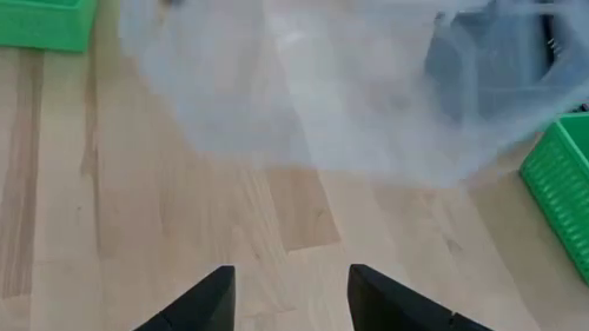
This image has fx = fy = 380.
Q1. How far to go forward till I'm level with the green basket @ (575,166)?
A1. 20.9cm

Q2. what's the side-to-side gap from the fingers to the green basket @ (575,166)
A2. 25.1cm right

